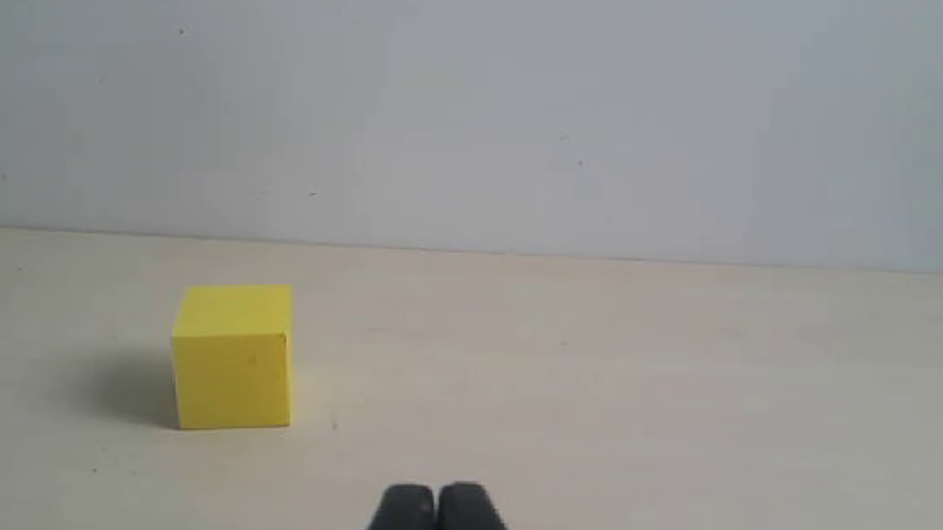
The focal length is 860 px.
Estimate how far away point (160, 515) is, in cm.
39.4
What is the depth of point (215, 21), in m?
0.616
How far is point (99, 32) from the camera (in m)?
0.622
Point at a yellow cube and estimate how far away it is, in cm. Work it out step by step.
Location: (232, 327)
Edge pixels: (231, 286), (231, 427)
Size in the image = 427 - 286 = 141 px
Actual size ≈ 7.7 cm
Distance from the camera = focal length · actual size / size in the image = 860 · 7.7 / 141 = 47.0 cm
